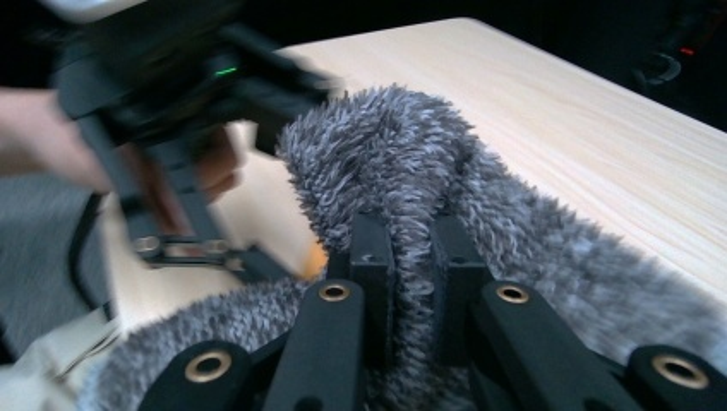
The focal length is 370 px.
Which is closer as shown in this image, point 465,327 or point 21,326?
point 465,327

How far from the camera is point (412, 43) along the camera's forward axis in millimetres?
560

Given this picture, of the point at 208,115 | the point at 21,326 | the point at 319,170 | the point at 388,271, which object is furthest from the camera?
the point at 21,326

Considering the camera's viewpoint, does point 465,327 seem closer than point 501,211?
Yes

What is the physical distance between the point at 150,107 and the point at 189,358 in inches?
4.36

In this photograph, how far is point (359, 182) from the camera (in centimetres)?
9.8

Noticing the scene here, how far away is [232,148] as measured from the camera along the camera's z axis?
19.8cm

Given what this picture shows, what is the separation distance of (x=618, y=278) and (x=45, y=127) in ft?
0.793

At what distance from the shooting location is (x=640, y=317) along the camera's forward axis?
0.285 feet

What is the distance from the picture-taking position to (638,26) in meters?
1.230

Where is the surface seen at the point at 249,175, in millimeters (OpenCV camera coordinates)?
(-98, -26, 323)

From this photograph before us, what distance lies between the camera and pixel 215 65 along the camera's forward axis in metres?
0.146

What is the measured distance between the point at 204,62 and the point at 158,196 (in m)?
0.056

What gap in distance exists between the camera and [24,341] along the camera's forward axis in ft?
2.852

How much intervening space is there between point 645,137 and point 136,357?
1.605 ft

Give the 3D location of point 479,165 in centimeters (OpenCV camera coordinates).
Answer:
(3.5, -1.2, 11.3)

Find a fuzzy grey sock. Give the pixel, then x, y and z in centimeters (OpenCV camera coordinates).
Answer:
(412,172), at (1.3, -0.8, 9.6)

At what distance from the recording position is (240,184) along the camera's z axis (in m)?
0.315
